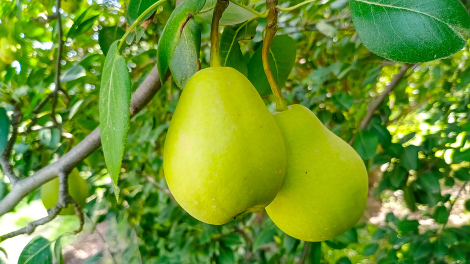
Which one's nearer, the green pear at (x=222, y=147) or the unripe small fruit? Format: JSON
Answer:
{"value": "green pear"}
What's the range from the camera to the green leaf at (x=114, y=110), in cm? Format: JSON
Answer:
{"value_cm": 23.8}
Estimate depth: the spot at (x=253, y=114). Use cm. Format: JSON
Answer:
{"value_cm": 25.9}
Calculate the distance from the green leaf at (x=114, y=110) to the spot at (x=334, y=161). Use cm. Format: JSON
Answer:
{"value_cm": 15.0}
